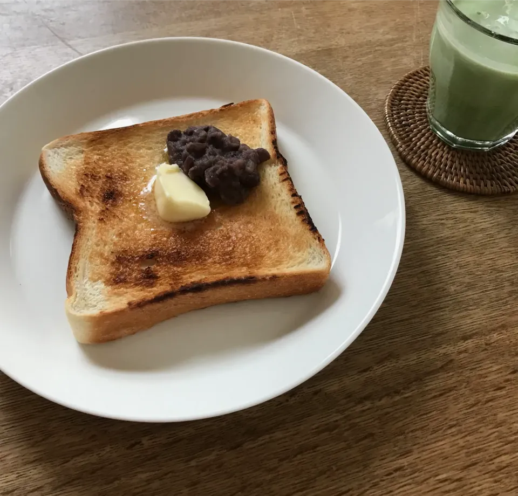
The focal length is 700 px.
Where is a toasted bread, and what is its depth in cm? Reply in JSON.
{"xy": [169, 255], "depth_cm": 32.2}
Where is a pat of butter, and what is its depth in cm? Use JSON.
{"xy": [178, 195], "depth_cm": 31.8}
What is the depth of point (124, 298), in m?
0.31
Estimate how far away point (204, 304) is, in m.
0.32
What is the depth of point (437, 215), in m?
0.35
